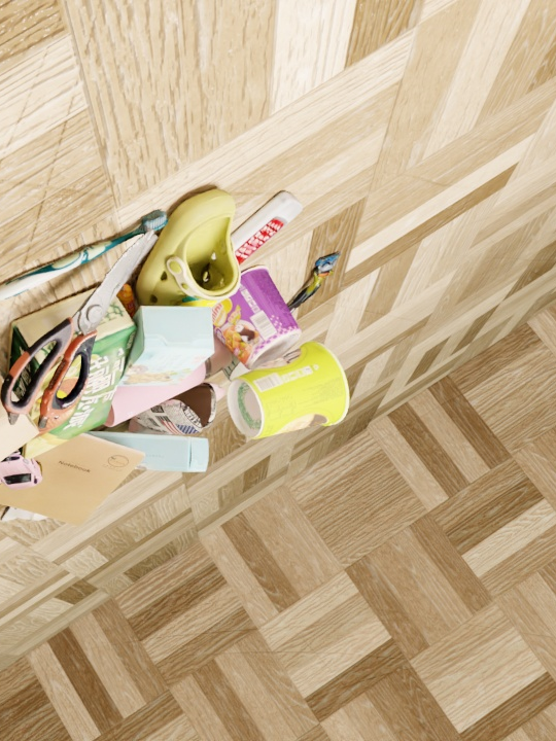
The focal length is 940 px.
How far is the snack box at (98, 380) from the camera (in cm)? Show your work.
Edge pixels: (72, 295), (72, 438)
Real span across the view ≈ 15.5 cm
Apparent span = 438 − 295 = 143 px
Depth = focal length × real span / apparent span = 940 × 15.5 / 143 = 101.9 cm
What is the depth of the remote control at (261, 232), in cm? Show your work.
Edge pixels: (233, 252), (296, 197)
Real span across the view ≈ 9.4 cm
Apparent span = √((296 − 233)² + (252 − 197)²) = 84 px
Depth = focal length × real span / apparent span = 940 × 9.4 / 84 = 105.2 cm
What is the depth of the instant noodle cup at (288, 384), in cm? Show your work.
Edge pixels: (234, 425), (344, 371)
Real span across the view ≈ 15.3 cm
Apparent span = √((344 − 234)² + (425 − 371)²) = 123 px
Depth = focal length × real span / apparent span = 940 × 15.3 / 123 = 116.9 cm
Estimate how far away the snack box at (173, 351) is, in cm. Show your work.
Edge pixels: (130, 350), (214, 349)
Real span across the view ≈ 9.1 cm
Apparent span = √((214 − 130)² + (350 − 349)²) = 84 px
Depth = focal length × real span / apparent span = 940 × 9.1 / 84 = 101.8 cm
